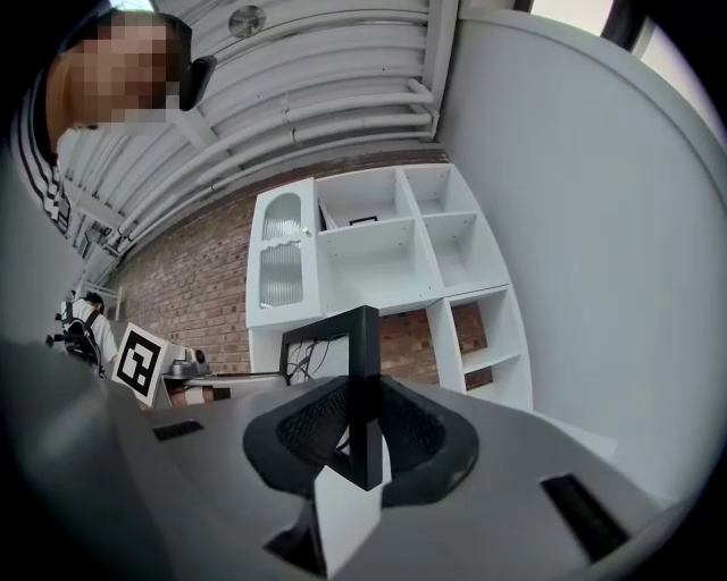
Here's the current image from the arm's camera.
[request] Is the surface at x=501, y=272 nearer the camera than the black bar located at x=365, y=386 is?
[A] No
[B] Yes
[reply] A
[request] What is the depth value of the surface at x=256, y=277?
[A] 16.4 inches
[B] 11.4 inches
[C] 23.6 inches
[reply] C
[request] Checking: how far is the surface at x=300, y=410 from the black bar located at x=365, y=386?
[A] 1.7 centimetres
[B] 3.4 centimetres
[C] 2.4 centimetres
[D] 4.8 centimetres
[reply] D
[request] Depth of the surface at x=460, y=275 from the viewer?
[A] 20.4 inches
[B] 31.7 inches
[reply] B
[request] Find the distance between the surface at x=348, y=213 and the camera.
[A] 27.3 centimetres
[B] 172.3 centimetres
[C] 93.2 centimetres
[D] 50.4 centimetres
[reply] C
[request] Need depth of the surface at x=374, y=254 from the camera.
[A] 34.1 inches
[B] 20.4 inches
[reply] A
